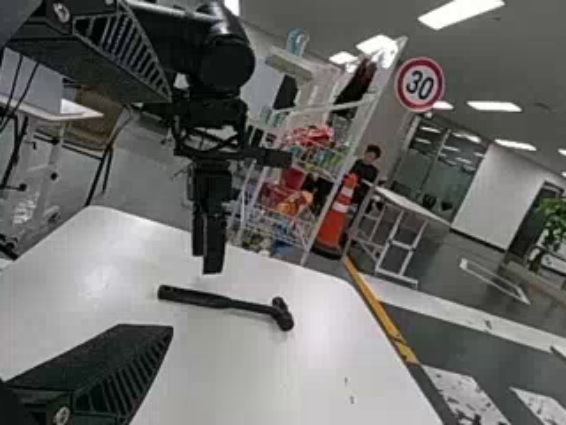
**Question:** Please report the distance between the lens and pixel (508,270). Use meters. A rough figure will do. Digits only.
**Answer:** 6.0

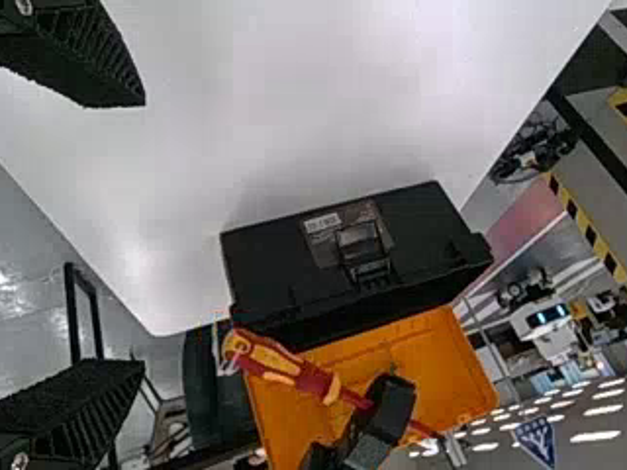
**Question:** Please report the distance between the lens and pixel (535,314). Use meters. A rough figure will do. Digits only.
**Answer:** 5.1

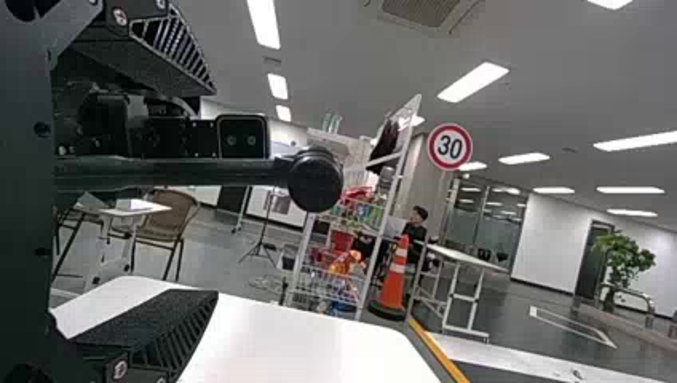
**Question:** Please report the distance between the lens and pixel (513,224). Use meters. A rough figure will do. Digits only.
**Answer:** 6.7

